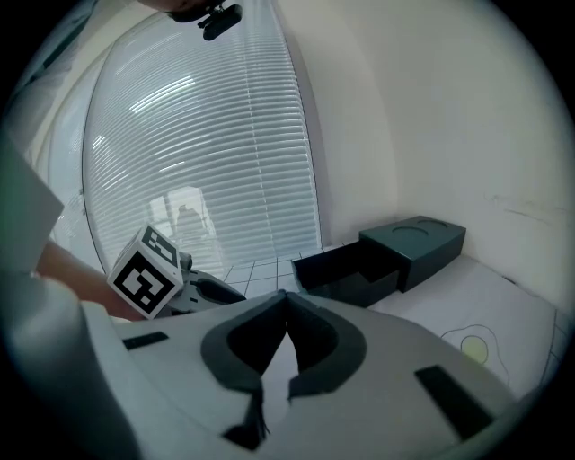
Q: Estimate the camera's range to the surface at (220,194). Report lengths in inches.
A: About 14.8 in.
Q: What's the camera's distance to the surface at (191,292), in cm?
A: Approximately 14.7 cm.
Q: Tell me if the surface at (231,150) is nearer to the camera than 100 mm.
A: no
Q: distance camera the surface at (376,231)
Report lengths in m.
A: 0.278 m from the camera.
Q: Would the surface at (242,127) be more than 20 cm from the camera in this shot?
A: yes
